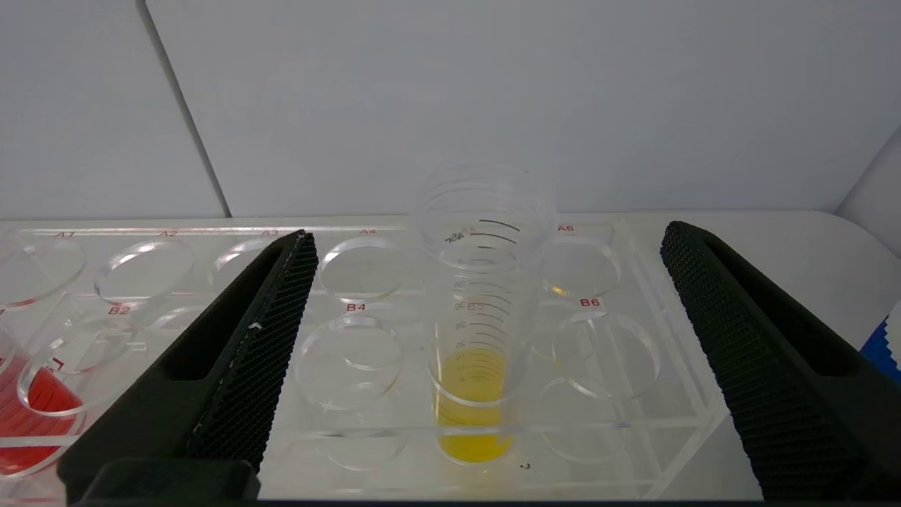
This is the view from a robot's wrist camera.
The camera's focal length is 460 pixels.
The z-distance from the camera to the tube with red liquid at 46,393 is 0.143 m.
